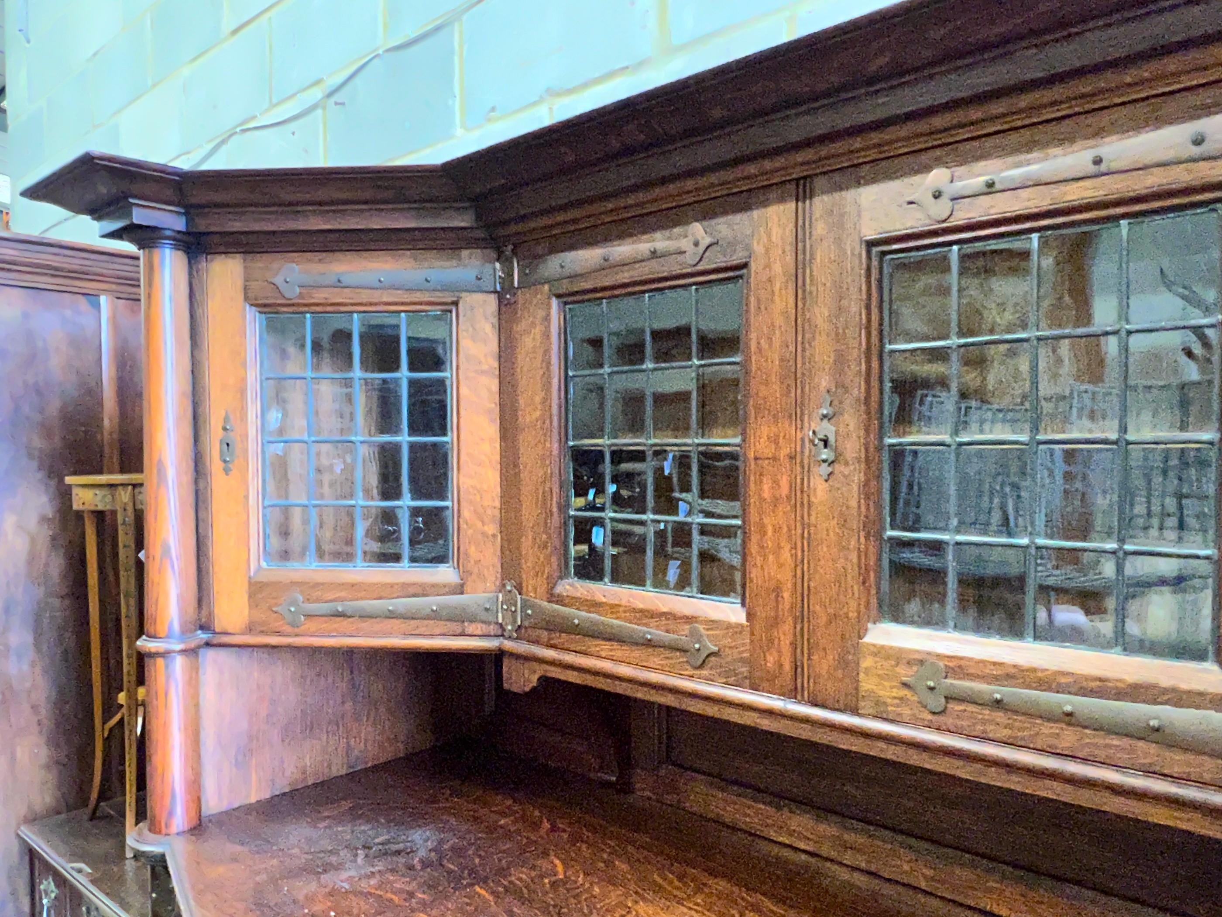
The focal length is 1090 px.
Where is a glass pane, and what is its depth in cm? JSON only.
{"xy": [654, 438], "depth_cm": 117.9}
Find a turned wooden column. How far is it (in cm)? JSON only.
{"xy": [169, 536], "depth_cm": 134.9}
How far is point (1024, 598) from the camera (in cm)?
94.9
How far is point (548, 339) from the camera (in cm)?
125.7
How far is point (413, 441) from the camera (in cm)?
134.7
